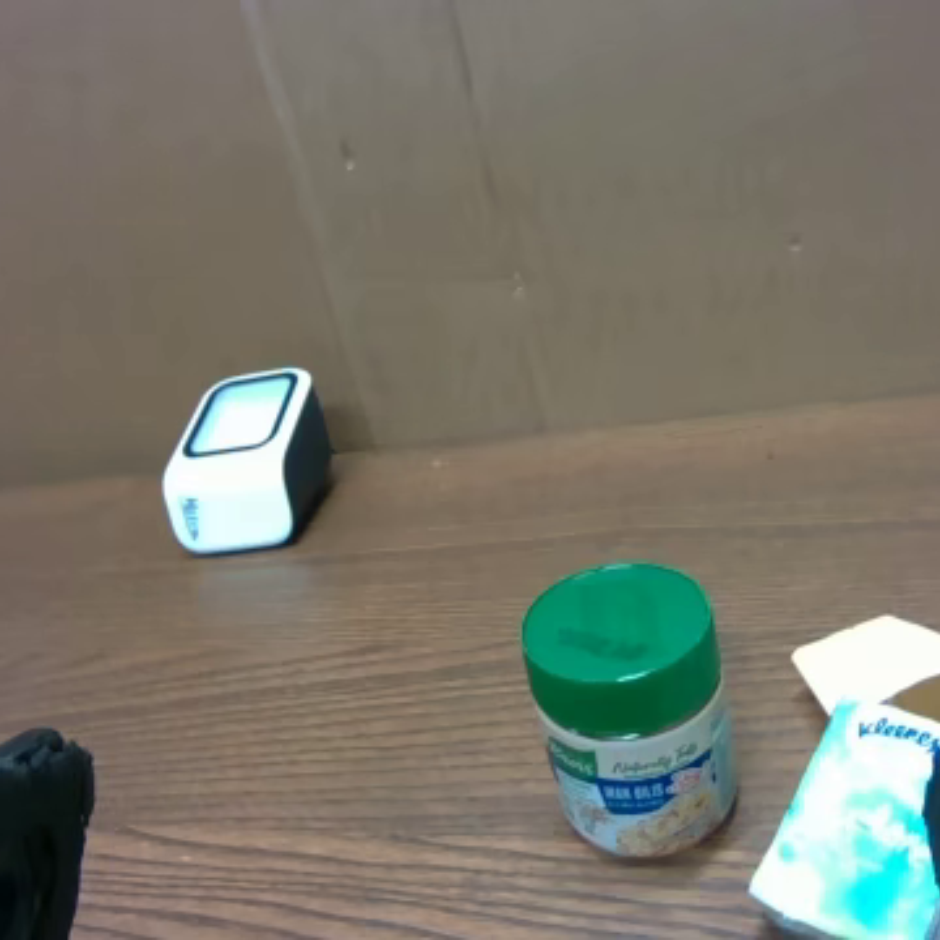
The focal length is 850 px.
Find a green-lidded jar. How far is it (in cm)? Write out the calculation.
Position in the image: (617, 630)
Edges: (604, 568), (662, 855)
Size in pixels = √((662 − 604)² + (855 − 568)²) = 293 px
Real size ≈ 9.9 cm
Depth = focal length × real size ÷ size in pixels = 850 × 9.9 ÷ 293 = 28.7 cm
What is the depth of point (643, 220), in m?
0.576
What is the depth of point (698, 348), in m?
0.609
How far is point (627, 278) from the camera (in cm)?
59.7
